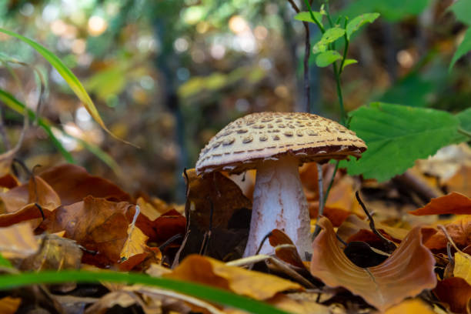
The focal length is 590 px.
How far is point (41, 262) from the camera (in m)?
0.277
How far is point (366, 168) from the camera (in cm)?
40.6
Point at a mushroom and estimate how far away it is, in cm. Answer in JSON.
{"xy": [278, 166], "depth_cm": 35.8}
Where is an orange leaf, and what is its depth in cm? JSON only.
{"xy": [231, 278], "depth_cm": 25.8}
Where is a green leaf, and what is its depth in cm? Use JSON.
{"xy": [398, 138], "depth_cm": 41.6}
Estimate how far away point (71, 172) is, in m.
0.419
